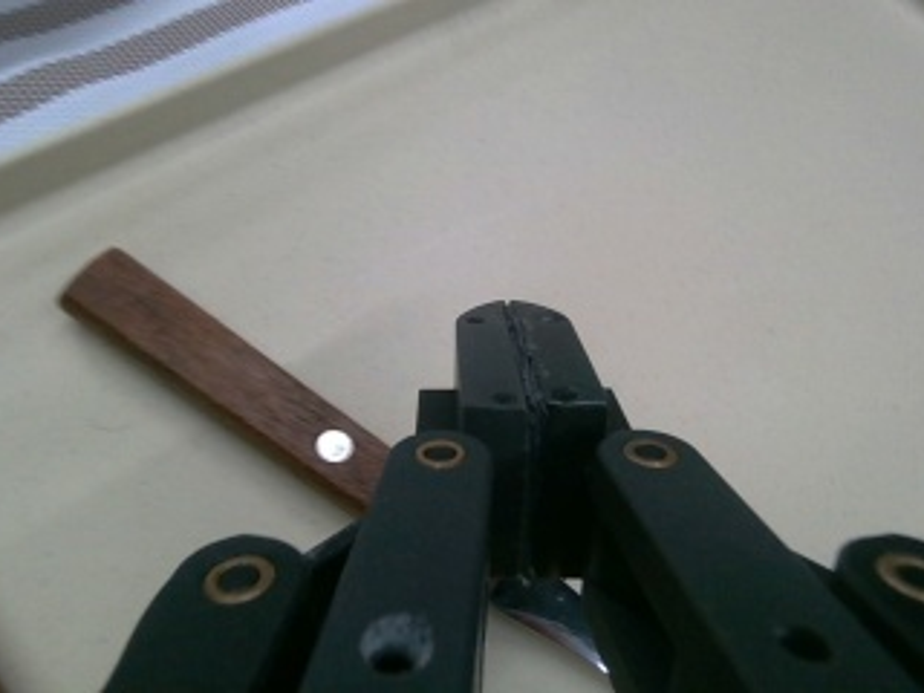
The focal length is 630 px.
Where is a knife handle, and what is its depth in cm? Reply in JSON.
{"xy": [116, 295], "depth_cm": 12.3}
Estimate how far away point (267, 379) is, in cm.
12.2
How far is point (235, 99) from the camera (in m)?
0.15
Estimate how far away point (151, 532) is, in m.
0.11
